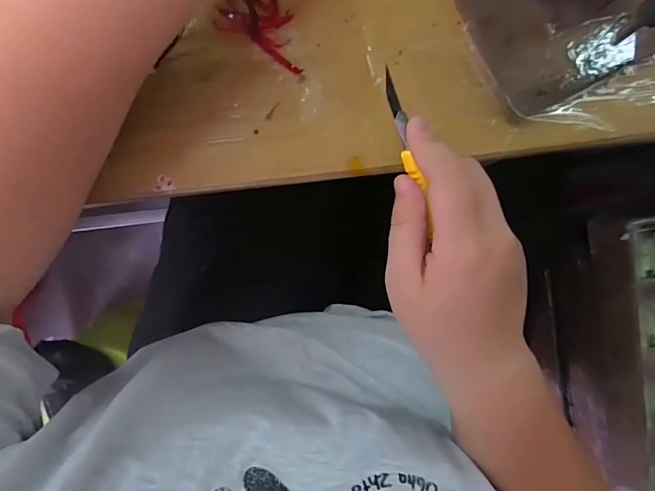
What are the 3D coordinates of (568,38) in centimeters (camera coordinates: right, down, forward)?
(14.1, -12.2, 24.4)

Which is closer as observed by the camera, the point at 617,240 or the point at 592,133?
the point at 592,133

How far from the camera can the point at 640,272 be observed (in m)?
0.430

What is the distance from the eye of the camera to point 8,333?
0.682 feet

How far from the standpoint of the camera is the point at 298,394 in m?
0.302

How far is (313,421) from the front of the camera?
11.06 inches

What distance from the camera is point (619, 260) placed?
40.0cm

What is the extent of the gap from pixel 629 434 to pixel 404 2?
464mm

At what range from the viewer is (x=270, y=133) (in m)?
0.250

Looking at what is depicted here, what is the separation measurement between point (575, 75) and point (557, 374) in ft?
1.448

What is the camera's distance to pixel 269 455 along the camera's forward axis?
0.253m

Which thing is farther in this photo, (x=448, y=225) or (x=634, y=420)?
(x=634, y=420)

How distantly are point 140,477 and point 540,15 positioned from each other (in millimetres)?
339

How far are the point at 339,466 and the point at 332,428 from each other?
2.5cm

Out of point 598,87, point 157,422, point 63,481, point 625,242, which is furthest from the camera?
point 625,242

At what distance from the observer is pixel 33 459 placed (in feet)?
0.602

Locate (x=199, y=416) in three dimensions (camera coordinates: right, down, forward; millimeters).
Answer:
(-79, 105, 254)

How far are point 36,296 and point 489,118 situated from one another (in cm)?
114.1

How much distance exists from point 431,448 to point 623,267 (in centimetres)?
27.1

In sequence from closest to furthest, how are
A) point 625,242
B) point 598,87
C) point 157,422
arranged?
1. point 157,422
2. point 598,87
3. point 625,242

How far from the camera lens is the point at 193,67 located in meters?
0.242

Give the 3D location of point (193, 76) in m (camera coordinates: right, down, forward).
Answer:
(-0.079, -0.100, 0.242)

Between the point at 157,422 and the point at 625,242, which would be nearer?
the point at 157,422
